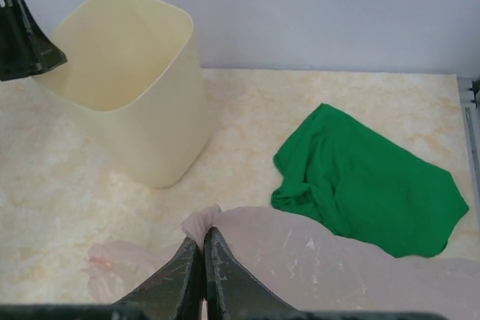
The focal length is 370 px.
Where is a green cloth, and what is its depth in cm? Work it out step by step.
Position in the image: (380, 196)
Edges: (283, 145), (447, 239)
Size in pixels = sqrt((447 - 283)**2 + (239 - 145)**2) = 189 px
Real size ~ 30.9 cm
Distance = focal length * real size / size in pixels = 370 * 30.9 / 189 = 60.5 cm
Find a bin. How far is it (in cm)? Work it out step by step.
Position in the image: (127, 86)
Edges: (72, 13), (206, 141)
Size in pixels = sqrt((206 - 72)**2 + (141 - 13)**2) = 185 px
Real size ~ 30.2 cm
Distance = focal length * real size / size in pixels = 370 * 30.2 / 185 = 60.4 cm
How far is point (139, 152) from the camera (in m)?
0.562
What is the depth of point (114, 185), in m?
0.723
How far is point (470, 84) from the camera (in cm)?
72.5
